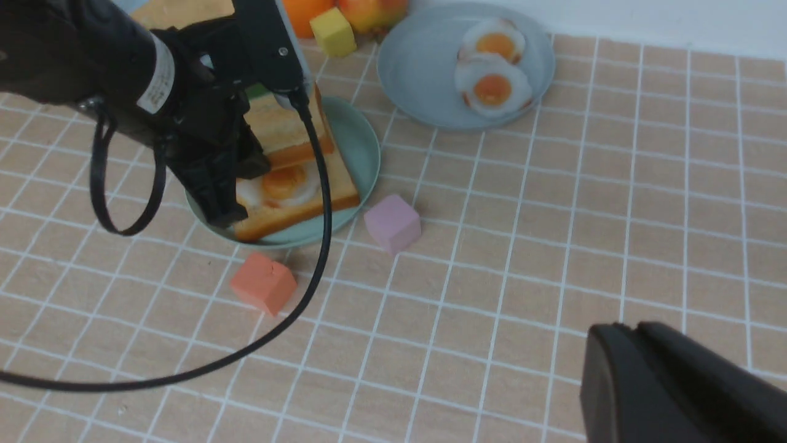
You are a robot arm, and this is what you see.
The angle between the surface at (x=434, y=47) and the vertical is 87 deg.
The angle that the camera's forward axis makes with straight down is 32 deg.
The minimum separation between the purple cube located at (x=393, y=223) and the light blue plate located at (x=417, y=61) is 114 mm.
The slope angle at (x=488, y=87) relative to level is 14 deg.
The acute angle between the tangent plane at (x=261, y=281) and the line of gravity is 87 deg.
